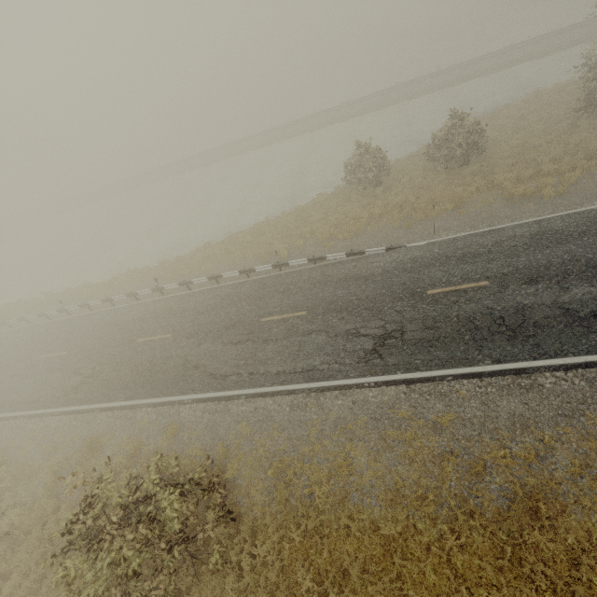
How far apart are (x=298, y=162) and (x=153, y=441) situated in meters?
28.5

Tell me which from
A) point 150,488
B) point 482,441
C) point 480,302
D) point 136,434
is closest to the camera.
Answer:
point 150,488

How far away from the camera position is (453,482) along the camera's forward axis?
7.76 m

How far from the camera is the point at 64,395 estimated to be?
14.9 meters

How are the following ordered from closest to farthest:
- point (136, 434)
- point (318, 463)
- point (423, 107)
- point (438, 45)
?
1. point (318, 463)
2. point (136, 434)
3. point (423, 107)
4. point (438, 45)

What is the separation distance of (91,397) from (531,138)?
28189 millimetres

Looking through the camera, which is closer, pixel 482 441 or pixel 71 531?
pixel 71 531

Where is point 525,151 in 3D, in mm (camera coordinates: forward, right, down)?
(17344, 13198, -8536)

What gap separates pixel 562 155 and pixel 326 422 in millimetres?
19315

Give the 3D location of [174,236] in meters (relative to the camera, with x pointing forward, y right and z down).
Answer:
(27.59, -11.43, -5.73)

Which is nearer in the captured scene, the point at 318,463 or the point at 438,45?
the point at 318,463

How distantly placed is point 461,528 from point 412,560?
4.56 feet

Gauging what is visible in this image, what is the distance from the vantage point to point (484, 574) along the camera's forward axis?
21.6 ft

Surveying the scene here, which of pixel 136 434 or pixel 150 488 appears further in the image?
pixel 136 434

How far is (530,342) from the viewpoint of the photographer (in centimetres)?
949

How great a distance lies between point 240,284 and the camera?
1717 cm

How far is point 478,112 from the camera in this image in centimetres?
2516

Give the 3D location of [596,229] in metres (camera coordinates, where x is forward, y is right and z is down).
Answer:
(11.80, 11.79, -2.71)

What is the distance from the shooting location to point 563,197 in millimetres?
14102
